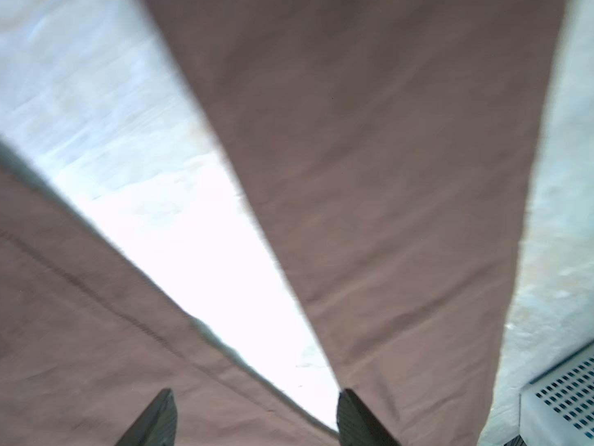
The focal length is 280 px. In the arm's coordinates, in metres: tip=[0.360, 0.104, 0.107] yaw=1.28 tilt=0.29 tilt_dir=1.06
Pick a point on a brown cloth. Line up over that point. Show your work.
Brown cloth: at (372, 99)
Where the gripper would land: (209, 249)
Gap right in the image ~ 0.101 m
Gap up in the image ~ 0.079 m
Image right, in the arm's axes = (cos(yaw), sin(yaw)) = (cos(1.28), sin(1.28)) = (0.287, 0.958)
Image up, in the arm's axes = (-sin(yaw), cos(yaw)) = (-0.958, 0.287)
Move = gap right * image right + gap up * image up = 0.101 * (0.287, 0.958) + 0.079 * (-0.958, 0.287) = (-0.047, 0.119) m
New position = tip + move = (0.360, 0.104) + (-0.047, 0.119) = (0.313, 0.223) m
Length of the move = sqrt((-0.047)**2 + 0.119**2) = 0.128 m
Lined up before the move (within 0.02 m)? 0.128 >= 0.02, so no
